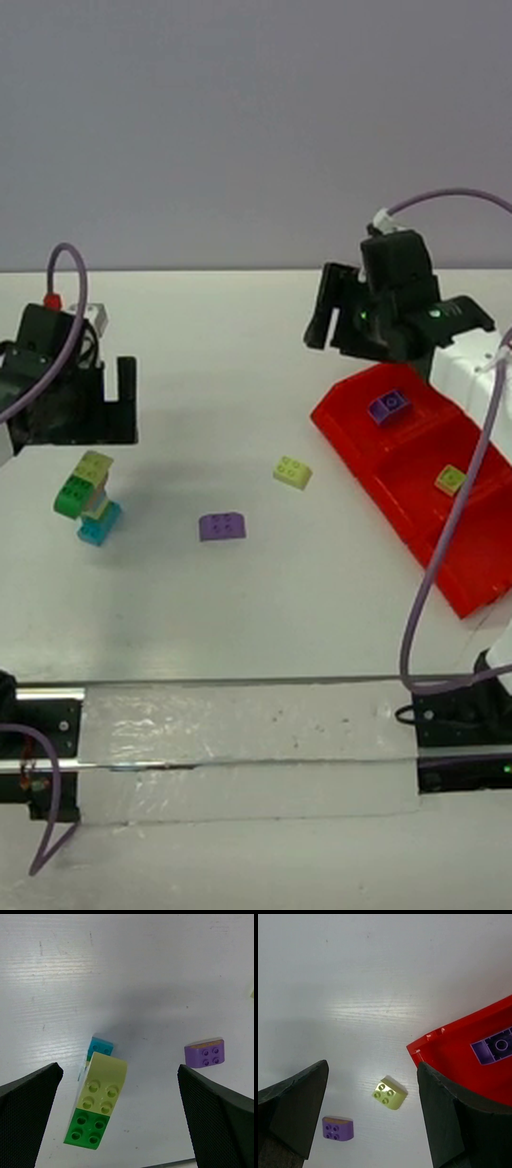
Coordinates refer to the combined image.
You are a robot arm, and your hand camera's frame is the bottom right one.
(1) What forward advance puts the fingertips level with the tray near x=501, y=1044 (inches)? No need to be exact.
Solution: 3 in
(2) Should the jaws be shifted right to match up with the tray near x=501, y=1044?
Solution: Yes
